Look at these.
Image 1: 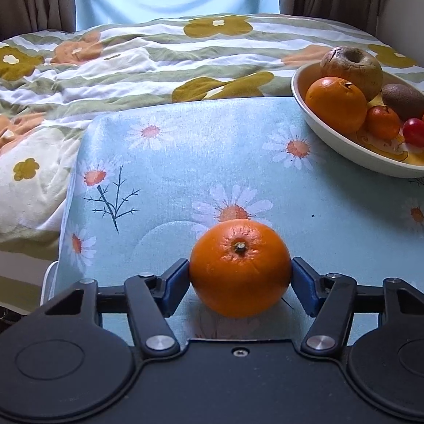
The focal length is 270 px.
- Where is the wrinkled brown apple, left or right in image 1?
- right
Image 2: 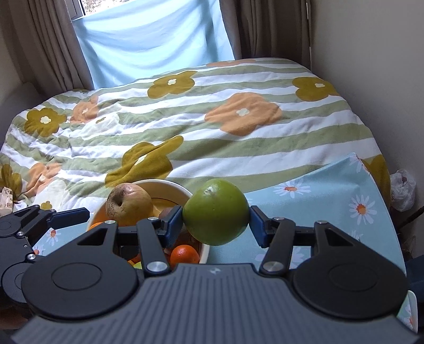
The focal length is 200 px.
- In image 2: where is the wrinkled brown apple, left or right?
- left
